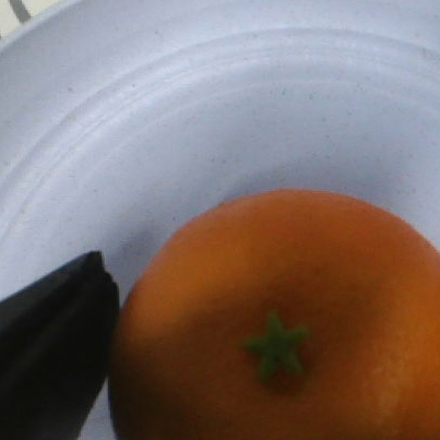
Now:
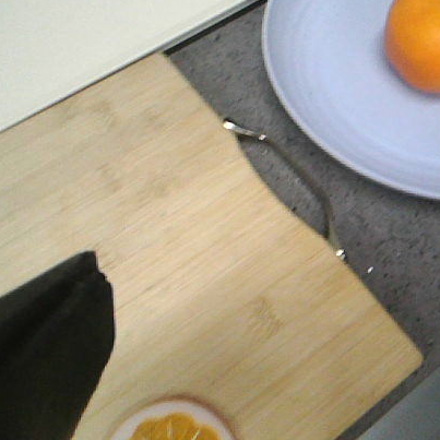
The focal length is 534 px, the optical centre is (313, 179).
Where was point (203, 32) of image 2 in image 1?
out of view
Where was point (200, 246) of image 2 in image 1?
out of view
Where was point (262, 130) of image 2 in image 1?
out of view
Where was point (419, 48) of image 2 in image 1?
out of view
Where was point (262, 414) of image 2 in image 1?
out of view
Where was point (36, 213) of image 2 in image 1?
out of view
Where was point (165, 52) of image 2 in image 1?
out of view
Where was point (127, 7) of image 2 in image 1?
out of view
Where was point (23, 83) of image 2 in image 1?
out of view
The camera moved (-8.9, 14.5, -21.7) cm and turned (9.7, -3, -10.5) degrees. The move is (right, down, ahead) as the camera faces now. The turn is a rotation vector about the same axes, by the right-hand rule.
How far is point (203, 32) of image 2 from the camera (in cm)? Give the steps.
Same point in image 1: out of view, so can't triangulate
Depth ~ 36.5 cm
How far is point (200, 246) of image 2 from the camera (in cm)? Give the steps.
Same point in image 1: out of view, so can't triangulate
Depth ~ 27.6 cm
